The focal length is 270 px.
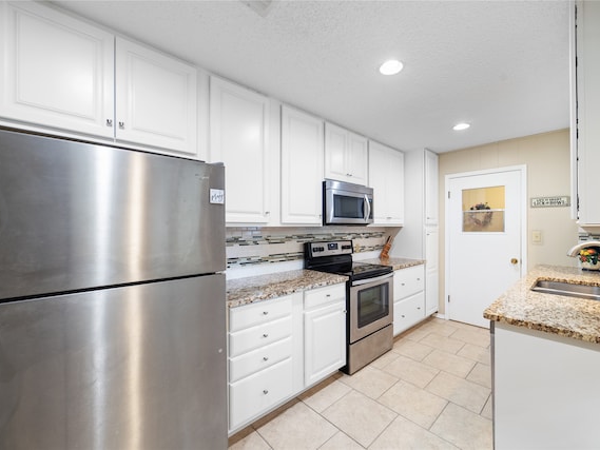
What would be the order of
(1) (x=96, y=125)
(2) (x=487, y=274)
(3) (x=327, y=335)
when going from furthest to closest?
1. (2) (x=487, y=274)
2. (3) (x=327, y=335)
3. (1) (x=96, y=125)

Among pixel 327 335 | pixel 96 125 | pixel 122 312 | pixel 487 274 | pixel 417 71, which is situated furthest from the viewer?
pixel 487 274

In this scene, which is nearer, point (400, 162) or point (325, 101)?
point (325, 101)

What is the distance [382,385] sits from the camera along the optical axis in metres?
2.16

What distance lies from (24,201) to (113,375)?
2.41 feet

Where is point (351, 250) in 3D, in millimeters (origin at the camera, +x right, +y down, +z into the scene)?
(613, 296, 3079)

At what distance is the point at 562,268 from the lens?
2.41 meters

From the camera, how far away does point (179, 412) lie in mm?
1285

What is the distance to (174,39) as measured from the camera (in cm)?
150

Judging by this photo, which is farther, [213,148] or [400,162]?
[400,162]

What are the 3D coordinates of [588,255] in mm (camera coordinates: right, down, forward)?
(2554, 270, 2216)

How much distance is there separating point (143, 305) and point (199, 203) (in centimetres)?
51

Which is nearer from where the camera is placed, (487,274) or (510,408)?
(510,408)

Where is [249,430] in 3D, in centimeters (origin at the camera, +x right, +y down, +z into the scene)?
(-32, 134, 176)

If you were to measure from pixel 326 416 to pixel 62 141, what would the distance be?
6.94 ft

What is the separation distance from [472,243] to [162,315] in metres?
3.51

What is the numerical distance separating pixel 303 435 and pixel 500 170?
11.2 feet

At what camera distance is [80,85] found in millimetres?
1320

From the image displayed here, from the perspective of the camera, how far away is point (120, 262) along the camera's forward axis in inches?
44.6

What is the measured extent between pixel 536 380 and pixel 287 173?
76.1 inches

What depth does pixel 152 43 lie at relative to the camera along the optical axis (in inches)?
60.4

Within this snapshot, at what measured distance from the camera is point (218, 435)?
55.6 inches

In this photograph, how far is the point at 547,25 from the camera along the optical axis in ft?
4.23
